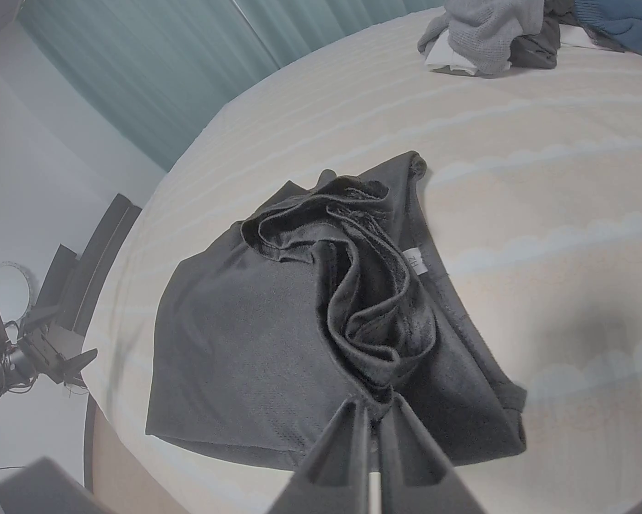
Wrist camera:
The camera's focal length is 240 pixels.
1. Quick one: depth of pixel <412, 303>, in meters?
About 0.109m from the camera.
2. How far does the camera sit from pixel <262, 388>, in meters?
Close to 0.128m.
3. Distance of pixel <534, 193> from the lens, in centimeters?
11.2cm or so.
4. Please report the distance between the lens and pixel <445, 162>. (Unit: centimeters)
Roughly 16.5cm from the viewpoint.
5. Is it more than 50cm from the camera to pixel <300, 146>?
no
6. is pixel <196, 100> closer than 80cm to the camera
no
